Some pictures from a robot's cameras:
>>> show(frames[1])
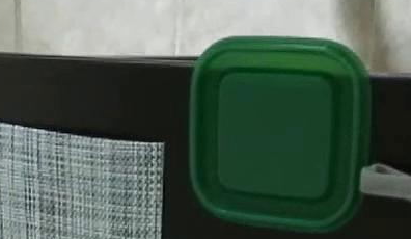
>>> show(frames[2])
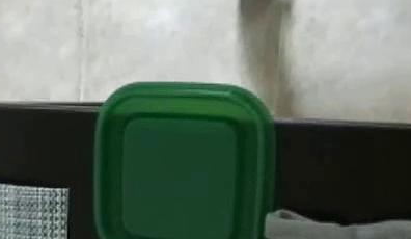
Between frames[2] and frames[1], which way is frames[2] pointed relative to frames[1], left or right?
right

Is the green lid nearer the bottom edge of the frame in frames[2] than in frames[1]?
yes

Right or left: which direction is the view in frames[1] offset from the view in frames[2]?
left

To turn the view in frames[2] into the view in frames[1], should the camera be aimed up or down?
down

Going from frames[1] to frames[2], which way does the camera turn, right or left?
right

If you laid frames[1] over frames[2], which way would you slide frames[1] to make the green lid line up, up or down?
down

